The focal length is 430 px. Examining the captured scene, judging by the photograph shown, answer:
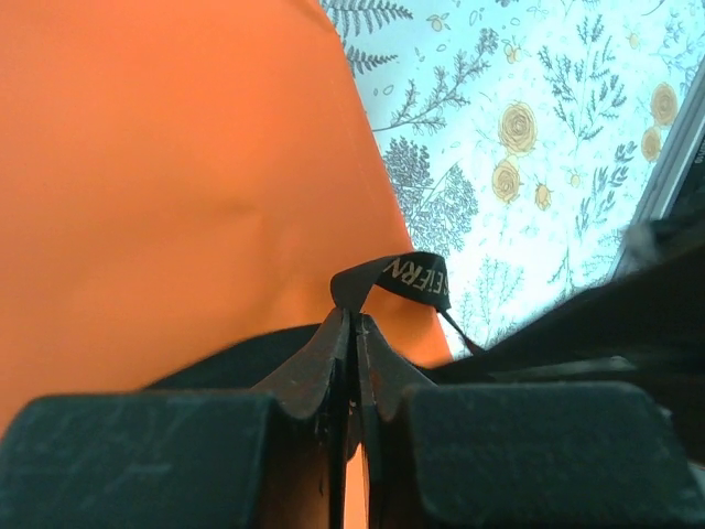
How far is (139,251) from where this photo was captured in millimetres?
164

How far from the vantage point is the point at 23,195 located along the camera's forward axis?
0.152 metres

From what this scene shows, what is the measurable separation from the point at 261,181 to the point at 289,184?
0.013 meters

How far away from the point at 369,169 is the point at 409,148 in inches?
2.50

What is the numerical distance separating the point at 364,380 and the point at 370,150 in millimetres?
164

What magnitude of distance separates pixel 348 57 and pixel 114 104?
141 millimetres

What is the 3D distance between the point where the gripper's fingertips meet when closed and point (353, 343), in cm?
3.6

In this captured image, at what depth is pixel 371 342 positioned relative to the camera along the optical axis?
4.35 inches

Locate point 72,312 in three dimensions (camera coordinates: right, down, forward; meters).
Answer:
(-0.101, 0.017, 0.157)

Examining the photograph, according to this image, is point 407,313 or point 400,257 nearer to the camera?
point 400,257

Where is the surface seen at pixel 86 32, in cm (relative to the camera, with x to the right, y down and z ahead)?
(-9.8, -8.7, 15.9)

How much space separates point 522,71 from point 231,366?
0.939 ft

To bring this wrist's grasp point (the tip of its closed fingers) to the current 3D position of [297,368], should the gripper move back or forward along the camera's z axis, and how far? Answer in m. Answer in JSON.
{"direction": "back", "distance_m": 0.056}

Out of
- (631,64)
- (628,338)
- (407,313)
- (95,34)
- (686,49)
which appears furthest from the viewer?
(686,49)

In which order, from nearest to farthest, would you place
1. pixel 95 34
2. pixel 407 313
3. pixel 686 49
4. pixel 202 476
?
1. pixel 202 476
2. pixel 95 34
3. pixel 407 313
4. pixel 686 49

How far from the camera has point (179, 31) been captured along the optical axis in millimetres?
174

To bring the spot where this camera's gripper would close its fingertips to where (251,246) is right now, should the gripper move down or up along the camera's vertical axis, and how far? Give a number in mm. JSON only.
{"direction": "up", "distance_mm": 27}

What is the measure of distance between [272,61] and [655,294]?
0.175 meters

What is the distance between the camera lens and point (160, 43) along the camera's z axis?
17.1 centimetres

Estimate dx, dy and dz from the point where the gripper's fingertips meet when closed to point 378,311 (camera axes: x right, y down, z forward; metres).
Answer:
(0.014, 0.004, 0.063)

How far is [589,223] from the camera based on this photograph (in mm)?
352

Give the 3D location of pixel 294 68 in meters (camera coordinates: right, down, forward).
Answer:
(-0.025, -0.093, 0.203)

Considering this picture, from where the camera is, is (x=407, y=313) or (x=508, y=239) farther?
(x=508, y=239)

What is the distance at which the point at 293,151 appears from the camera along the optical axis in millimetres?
197

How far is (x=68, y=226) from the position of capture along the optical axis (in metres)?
0.157

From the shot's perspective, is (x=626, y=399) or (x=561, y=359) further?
(x=561, y=359)

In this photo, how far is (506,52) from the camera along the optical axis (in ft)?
0.998
